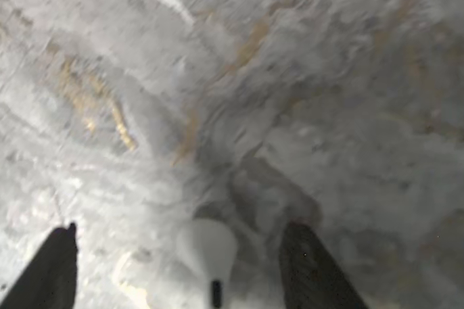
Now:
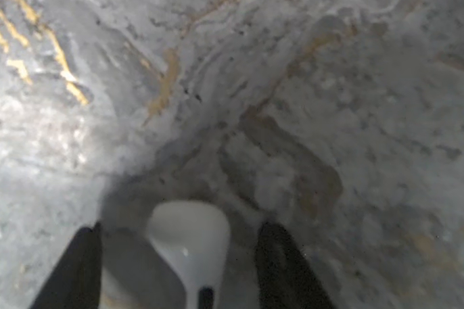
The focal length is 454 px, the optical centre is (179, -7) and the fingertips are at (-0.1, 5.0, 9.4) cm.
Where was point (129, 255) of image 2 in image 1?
[165, 273]
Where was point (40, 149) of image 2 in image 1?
[101, 184]
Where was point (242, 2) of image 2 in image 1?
[238, 73]
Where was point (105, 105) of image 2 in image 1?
[146, 150]
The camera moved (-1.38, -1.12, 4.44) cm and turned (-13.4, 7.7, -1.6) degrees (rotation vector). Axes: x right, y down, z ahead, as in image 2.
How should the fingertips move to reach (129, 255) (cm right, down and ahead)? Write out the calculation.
Match in image 1: (165, 273)
Lens distortion: small
With the camera's turn undone = (165, 273) rotated by (13.4, -7.7, 1.6) degrees = (102, 144)
Disparity in y = 144 − 255 = -111 px
Pixels from centre = 144 − (-7) = 151 px
Depth = (focal length × move down − pixels from centre × move ahead) / disparity = (454 × (-1.12) − 151 × 4.44) / (-111) = (-508.48 − 670.44) / (-111) = -1178.92 / (-111) = 10.6 cm
Right of the camera ≈ -1.2 cm
Down from the camera ≈ 5.7 cm
From the fingertips = (right, down, depth) − fingertips = (-1.2, 5.7, 10.6) − (-0.1, 5.0, 9.4) = (-1.1, 0.7, 1.2) cm
Is that point where the fingertips would close? maybe
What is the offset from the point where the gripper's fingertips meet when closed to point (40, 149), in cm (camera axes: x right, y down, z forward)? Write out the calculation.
Match in image 1: (101, 184)
Lens distortion: small
With the camera's turn undone = (101, 184) rotated by (13.4, -7.7, 1.6) degrees = (40, 69)
Disparity in y = 69 − 149 = -80 px
Pixels from centre = 69 − (-7) = 76 px
Depth = (focal length × move down − pixels from centre × move ahead) / disparity = (454 × (-1.12) − 76 × 4.44) / (-80) = (-508.48 − 337.44) / (-80) = -845.92 / (-80) = 10.6 cm
Right of the camera ≈ -3.2 cm
Down from the camera ≈ 3.4 cm
From the fingertips = (right, down, depth) − fingertips = (-3.2, 3.4, 10.6) − (-0.1, 5.0, 9.4) = (-3.1, -1.6, 1.2) cm
Is that point where the fingertips would close? no
